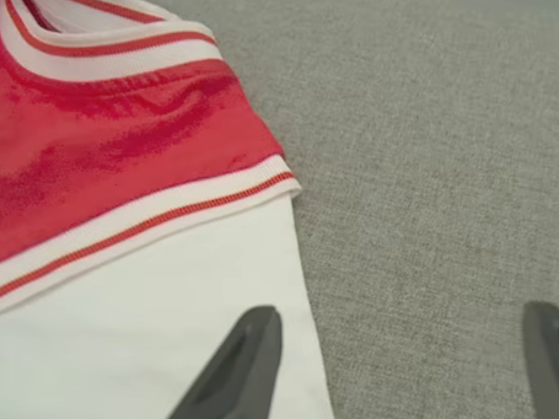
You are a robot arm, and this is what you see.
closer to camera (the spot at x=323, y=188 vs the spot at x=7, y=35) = spot at x=323, y=188
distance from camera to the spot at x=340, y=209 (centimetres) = 19.9
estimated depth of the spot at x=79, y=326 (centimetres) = 16.9
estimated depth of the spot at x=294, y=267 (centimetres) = 18.1
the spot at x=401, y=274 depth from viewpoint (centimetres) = 18.2
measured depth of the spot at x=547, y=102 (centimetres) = 23.7
